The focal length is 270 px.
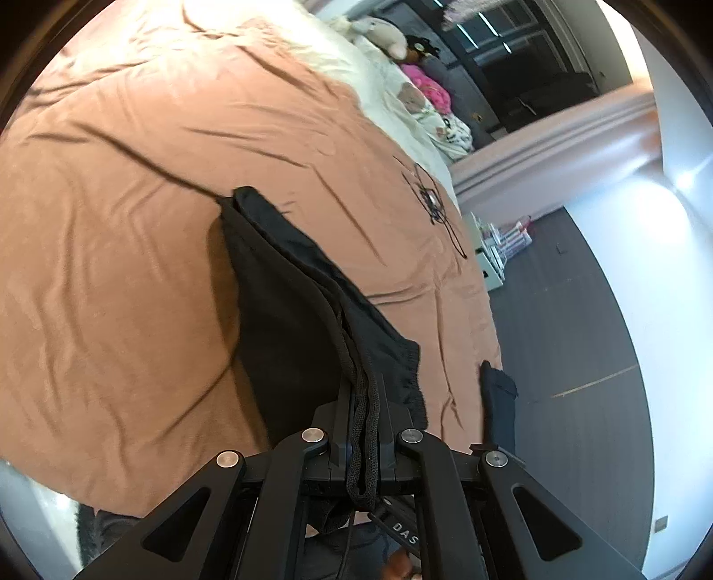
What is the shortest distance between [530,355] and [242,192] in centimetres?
163.1

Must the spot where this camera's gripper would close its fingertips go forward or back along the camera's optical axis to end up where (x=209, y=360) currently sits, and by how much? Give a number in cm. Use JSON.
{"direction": "forward", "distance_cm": 6.7}

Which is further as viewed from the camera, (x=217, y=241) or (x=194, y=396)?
(x=217, y=241)

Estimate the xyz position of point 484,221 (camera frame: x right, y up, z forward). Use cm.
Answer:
(86.5, 60.2, 166.8)

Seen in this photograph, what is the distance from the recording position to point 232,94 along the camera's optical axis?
0.317m

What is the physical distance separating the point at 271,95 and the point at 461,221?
81.9 centimetres

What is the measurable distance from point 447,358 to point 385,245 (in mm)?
253

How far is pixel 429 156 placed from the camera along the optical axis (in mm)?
1123

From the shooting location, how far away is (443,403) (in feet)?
1.492

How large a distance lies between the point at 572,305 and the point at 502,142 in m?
1.046

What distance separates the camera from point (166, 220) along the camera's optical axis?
0.665 feet

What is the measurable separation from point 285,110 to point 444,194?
0.713 metres

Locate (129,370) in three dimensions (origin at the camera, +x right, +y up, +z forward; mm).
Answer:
(-166, -44, 143)

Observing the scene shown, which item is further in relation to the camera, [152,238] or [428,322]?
[428,322]

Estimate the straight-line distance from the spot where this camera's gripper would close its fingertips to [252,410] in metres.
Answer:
0.131

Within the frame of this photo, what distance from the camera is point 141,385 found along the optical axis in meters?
0.146

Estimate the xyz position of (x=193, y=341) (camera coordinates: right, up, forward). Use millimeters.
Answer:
(-134, -27, 192)

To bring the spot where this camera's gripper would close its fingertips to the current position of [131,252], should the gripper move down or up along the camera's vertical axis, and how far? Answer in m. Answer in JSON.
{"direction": "up", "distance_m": 0.082}

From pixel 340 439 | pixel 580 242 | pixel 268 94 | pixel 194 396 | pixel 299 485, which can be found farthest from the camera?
pixel 580 242

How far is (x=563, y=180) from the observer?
1.273m

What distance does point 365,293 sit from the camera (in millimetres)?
401

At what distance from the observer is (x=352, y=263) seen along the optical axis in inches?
15.94

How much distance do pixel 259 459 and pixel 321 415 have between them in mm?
28

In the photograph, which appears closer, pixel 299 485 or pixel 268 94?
pixel 299 485

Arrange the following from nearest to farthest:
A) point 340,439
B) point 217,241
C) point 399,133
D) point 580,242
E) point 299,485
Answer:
point 299,485, point 340,439, point 217,241, point 399,133, point 580,242

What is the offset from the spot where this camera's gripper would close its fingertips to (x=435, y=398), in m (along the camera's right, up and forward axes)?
(0.133, -0.119, 0.312)

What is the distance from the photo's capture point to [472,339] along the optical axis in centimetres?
67.2
